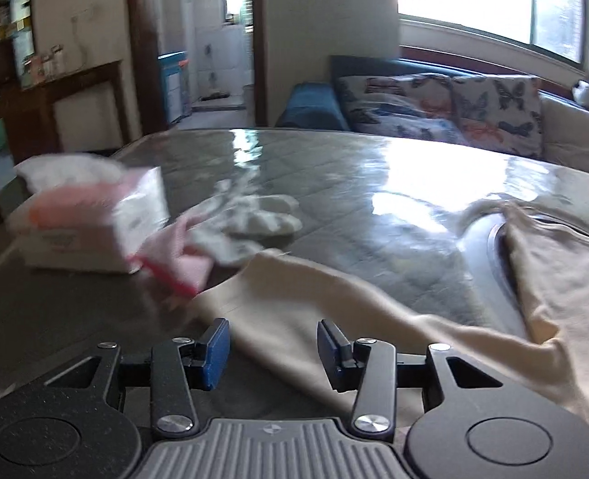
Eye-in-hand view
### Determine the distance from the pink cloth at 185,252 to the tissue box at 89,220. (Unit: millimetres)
75

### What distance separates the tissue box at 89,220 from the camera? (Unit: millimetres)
208

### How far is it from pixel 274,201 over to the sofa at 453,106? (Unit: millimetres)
1706

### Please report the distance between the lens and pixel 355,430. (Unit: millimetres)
60

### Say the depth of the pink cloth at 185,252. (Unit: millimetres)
228

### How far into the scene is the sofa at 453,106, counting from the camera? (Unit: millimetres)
1593

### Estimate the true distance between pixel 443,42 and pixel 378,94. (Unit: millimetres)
1159

